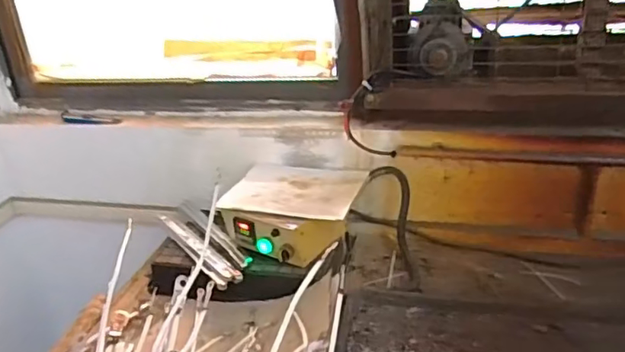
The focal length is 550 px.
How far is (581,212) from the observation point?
105.1 centimetres

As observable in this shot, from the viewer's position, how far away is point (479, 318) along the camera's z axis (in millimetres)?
907

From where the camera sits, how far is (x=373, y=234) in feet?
3.888

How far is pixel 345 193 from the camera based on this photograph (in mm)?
1059

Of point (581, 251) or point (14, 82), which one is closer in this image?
point (581, 251)

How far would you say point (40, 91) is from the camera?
1394 millimetres

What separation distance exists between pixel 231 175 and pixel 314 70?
0.954 ft

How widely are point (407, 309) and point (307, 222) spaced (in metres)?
0.228

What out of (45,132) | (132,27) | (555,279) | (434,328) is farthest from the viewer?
(45,132)

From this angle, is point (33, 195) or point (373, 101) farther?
point (33, 195)

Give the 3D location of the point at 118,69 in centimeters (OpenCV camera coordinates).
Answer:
(-47.5, -26.0, 134.4)

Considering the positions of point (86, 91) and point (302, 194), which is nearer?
point (302, 194)

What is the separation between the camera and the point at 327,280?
0.900 metres

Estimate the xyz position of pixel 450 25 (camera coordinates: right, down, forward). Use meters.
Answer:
(0.271, -0.296, 1.081)

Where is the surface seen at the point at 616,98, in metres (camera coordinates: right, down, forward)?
(0.556, -0.141, 1.003)

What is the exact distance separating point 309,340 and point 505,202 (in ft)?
1.667

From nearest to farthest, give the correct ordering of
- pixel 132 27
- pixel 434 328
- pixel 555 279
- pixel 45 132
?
1. pixel 434 328
2. pixel 555 279
3. pixel 132 27
4. pixel 45 132

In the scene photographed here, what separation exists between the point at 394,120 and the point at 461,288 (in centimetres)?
34.5

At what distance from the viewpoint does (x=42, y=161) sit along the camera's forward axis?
4.712ft

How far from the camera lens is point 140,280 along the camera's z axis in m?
1.103

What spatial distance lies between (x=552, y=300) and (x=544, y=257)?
0.143 meters

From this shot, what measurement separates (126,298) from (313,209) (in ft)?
1.316

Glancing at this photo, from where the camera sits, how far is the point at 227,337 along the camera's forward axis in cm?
93.7
